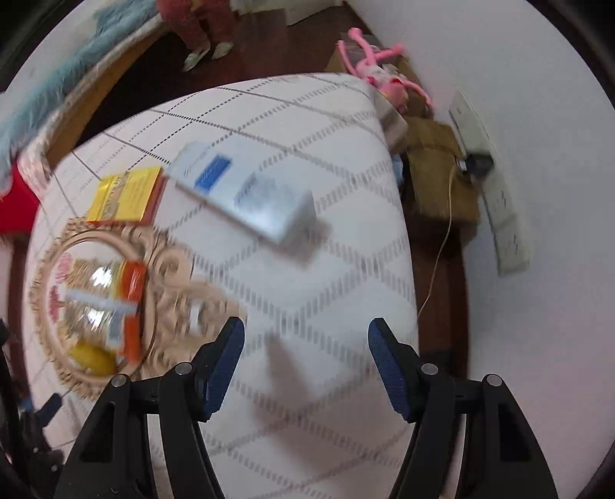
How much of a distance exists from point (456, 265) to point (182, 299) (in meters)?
0.603

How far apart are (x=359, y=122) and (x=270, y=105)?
0.090 metres

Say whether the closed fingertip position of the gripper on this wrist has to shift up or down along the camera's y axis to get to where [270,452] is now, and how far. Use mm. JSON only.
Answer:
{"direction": "down", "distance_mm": 99}

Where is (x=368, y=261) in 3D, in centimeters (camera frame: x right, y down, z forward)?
(4.2, 0.0, 15.7)

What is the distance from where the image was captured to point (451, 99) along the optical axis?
42.3 centimetres

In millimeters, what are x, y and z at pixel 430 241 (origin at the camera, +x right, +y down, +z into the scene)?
(319, -52, 552)

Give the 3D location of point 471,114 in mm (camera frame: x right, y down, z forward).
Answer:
(377, -335, 365)

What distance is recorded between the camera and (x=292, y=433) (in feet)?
0.433

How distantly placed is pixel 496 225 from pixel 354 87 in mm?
390

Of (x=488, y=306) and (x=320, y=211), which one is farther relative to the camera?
(x=488, y=306)

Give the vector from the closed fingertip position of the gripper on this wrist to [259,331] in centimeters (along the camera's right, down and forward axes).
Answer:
(-3.2, 0.9, 2.1)

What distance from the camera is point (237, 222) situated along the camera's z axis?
0.555 feet

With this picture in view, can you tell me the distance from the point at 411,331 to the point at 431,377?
3.36 inches

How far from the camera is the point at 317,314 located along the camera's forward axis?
151 millimetres

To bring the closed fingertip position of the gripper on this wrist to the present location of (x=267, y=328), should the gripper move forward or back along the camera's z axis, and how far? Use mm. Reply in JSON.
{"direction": "forward", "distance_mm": 21}

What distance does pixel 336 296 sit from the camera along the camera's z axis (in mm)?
153

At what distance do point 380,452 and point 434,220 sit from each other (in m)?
0.411

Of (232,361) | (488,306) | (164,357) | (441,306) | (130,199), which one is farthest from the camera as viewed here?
(441,306)

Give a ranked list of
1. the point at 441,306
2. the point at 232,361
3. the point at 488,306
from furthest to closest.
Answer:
the point at 441,306 → the point at 488,306 → the point at 232,361

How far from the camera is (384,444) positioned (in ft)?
0.411

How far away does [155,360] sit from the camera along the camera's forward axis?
14.7cm

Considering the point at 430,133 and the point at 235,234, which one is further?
the point at 430,133

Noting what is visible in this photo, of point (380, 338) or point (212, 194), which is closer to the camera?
point (380, 338)

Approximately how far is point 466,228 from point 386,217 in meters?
0.455

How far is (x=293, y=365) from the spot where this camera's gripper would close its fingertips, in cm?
3.5

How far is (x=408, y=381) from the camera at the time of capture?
0.067m

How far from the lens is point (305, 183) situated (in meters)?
0.174
